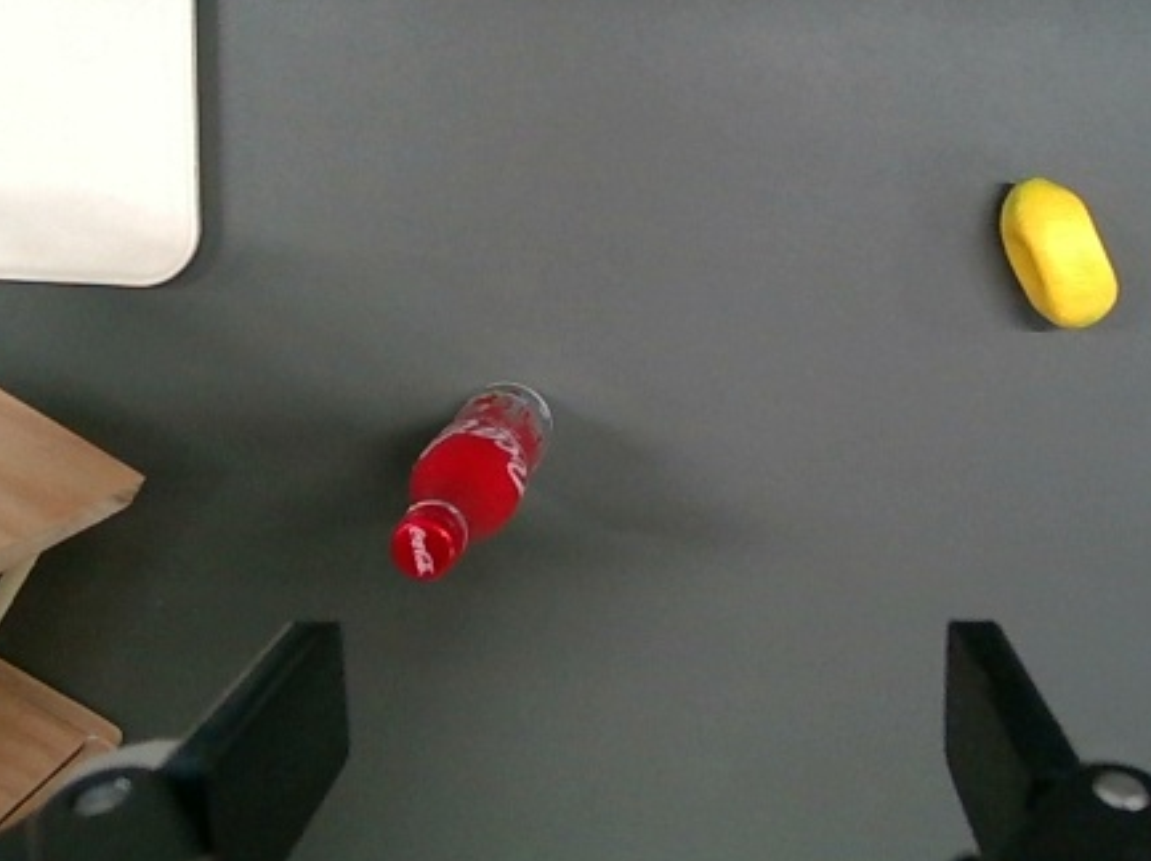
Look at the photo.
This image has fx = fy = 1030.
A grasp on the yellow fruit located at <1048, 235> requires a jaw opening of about 4.8 cm.
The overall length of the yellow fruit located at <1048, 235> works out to 8.6 cm.
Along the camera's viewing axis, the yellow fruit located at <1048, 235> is 54.4 cm out.
